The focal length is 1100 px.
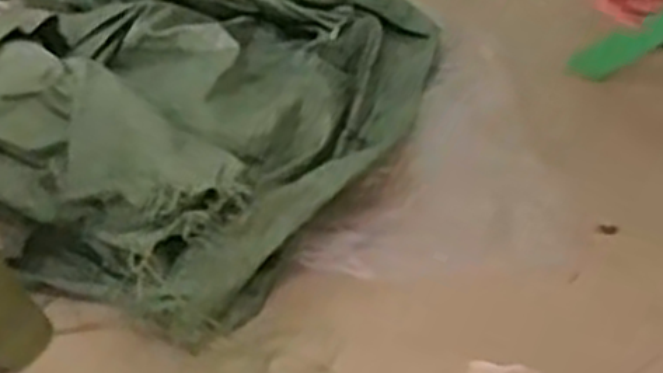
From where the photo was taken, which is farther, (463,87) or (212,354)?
(463,87)

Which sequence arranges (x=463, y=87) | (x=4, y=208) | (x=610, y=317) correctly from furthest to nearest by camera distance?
(x=463, y=87), (x=4, y=208), (x=610, y=317)

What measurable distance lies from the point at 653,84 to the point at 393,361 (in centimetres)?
54.3

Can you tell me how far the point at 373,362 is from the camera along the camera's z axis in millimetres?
1088

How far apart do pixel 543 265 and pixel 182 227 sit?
383mm

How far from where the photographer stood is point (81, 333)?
118.1cm

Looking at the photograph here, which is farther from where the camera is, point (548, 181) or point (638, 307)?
point (548, 181)

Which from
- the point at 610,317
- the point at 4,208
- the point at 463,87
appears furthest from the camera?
the point at 463,87

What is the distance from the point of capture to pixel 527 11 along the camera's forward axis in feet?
4.604

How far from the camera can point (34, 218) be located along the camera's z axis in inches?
47.27

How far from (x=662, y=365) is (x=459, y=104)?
420 millimetres

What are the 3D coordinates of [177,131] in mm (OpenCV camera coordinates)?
(-166, -60, 1191)

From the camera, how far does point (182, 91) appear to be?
1242 millimetres

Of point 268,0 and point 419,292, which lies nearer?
point 419,292

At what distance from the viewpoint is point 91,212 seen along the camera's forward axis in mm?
1207

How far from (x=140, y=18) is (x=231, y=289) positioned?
38.5 cm

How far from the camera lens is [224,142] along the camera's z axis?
1.189 metres

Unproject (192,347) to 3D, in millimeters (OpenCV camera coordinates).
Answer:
(-140, 162, 1125)

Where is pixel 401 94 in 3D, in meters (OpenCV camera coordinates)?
(0.086, -0.113, 1.349)

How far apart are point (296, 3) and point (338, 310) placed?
45.3 centimetres

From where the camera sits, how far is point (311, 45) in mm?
1371

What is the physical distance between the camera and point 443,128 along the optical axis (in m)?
1.316

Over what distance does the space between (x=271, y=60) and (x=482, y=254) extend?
376 millimetres
